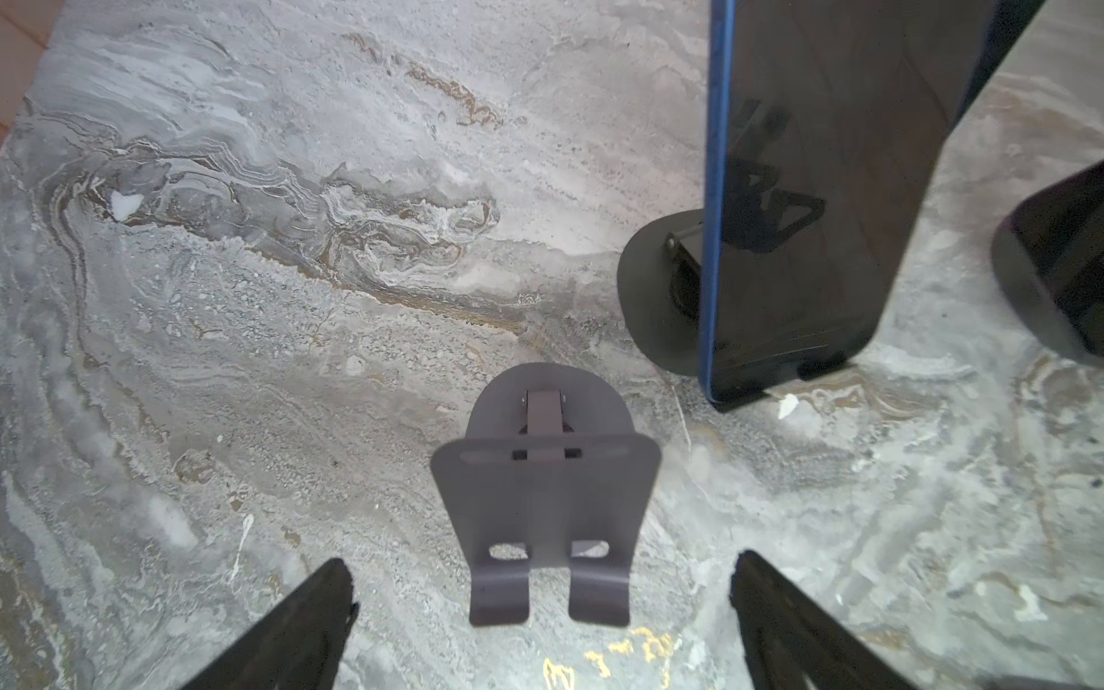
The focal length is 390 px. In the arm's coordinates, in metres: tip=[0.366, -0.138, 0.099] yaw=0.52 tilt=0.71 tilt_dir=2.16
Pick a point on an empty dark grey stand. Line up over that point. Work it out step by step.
Empty dark grey stand: at (544, 496)
Where the gripper would land: (543, 548)
Error right in the picture ≈ 0.001 m
Error up in the picture ≈ 0.016 m
Picture right, in the arm's axes = (cos(yaw), sin(yaw)) = (cos(0.52), sin(0.52)) = (0.868, 0.497)
Picture up, in the arm's axes = (-sin(yaw), cos(yaw)) = (-0.497, 0.868)
Move = error right · picture right + error up · picture up = 0.001 · (0.868, 0.497) + 0.016 · (-0.497, 0.868) = (-0.007, 0.014) m
New position = tip + move = (0.366, -0.138) + (-0.007, 0.014) = (0.359, -0.124) m
Distance to move = √((-0.007)² + 0.014²) = 0.016 m
Lined up before the move (within 0.02 m)? 0.016 < 0.02, so yes
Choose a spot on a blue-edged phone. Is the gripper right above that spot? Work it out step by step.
Blue-edged phone: at (794, 197)
Where the gripper would land: (543, 548)
Error right in the picture ≈ 0.074 m
Error up in the picture ≈ 0.093 m
Picture right, in the arm's axes = (cos(yaw), sin(yaw)) = (cos(0.52), sin(0.52)) = (0.868, 0.497)
Picture up, in the arm's axes = (-sin(yaw), cos(yaw)) = (-0.497, 0.868)
Move = error right · picture right + error up · picture up = 0.074 · (0.868, 0.497) + 0.093 · (-0.497, 0.868) = (0.018, 0.118) m
New position = tip + move = (0.366, -0.138) + (0.018, 0.118) = (0.384, -0.020) m
Distance to move = √(0.018² + 0.118²) = 0.119 m
Lined up (within 0.02 m)? 0.119 ≥ 0.02, so no
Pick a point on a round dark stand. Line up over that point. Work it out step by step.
Round dark stand: at (657, 286)
Where the gripper would land: (543, 548)
Error right in the picture ≈ 0.058 m
Error up in the picture ≈ 0.107 m
Picture right, in the arm's axes = (cos(yaw), sin(yaw)) = (cos(0.52), sin(0.52)) = (0.868, 0.497)
Picture up, in the arm's axes = (-sin(yaw), cos(yaw)) = (-0.497, 0.868)
Move = error right · picture right + error up · picture up = 0.058 · (0.868, 0.497) + 0.107 · (-0.497, 0.868) = (-0.003, 0.122) m
New position = tip + move = (0.366, -0.138) + (-0.003, 0.122) = (0.363, -0.016) m
Distance to move = √((-0.003)² + 0.122²) = 0.122 m
Lined up before the move (within 0.02 m)? 0.122 ≥ 0.02, so no
